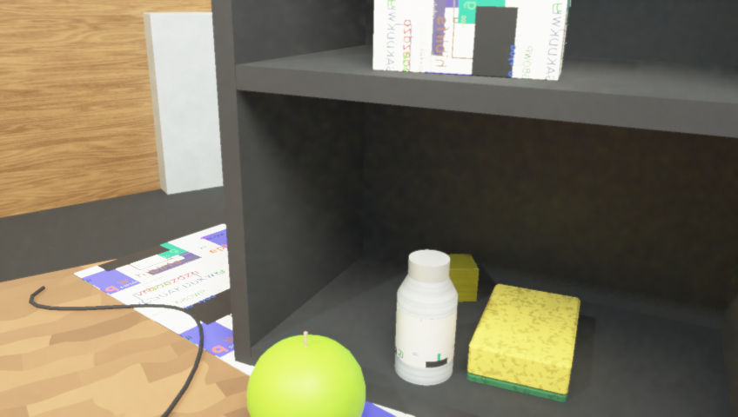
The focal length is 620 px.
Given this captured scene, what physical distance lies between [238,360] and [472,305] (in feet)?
0.720

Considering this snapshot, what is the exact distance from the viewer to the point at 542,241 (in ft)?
1.934

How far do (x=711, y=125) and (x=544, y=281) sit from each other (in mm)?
309

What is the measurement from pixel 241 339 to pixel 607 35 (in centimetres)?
39.5

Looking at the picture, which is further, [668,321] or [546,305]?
[668,321]

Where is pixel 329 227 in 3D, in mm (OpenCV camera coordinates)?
(-38, 18, 598)

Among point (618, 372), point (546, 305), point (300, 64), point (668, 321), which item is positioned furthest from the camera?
point (668, 321)

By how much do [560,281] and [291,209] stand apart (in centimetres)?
26.9

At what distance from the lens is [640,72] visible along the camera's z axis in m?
0.425

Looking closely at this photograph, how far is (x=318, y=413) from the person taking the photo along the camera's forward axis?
378 mm

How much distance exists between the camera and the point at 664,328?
0.544 meters

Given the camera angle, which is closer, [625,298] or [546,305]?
[546,305]

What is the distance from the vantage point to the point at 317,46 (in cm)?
52.4

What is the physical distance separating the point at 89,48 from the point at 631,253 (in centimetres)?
256.6

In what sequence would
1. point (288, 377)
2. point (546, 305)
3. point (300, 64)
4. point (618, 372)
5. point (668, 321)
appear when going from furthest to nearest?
point (668, 321) → point (546, 305) → point (618, 372) → point (300, 64) → point (288, 377)

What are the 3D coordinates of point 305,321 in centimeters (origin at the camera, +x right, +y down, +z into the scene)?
(-5.7, 10.0, 54.6)

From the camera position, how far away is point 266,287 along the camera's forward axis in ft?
1.677

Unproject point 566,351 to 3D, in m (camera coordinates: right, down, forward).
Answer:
(0.144, 0.104, 0.449)

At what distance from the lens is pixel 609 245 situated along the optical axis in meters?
0.564

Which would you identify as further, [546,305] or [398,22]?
[546,305]

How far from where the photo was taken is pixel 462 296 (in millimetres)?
582

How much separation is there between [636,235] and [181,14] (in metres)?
2.508

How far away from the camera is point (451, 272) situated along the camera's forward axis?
573 millimetres
